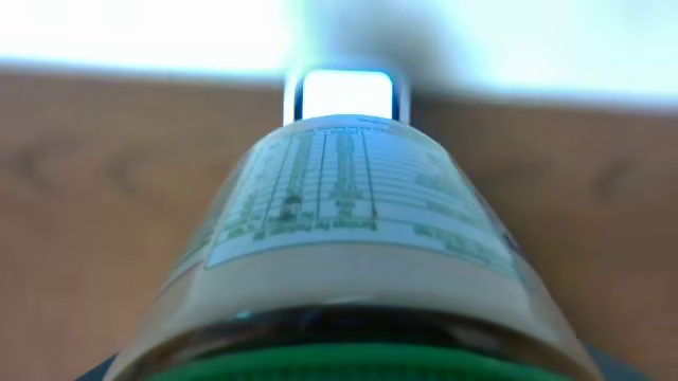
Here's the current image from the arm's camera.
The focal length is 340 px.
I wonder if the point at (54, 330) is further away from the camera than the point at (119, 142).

no

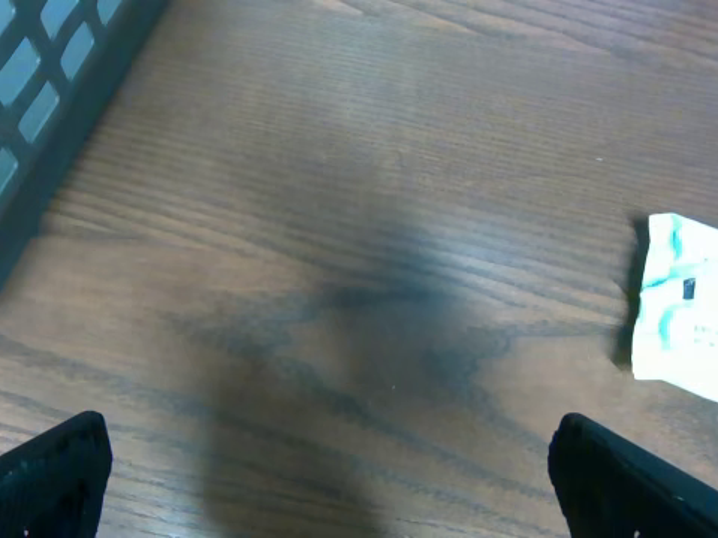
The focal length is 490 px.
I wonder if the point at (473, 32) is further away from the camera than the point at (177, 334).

yes

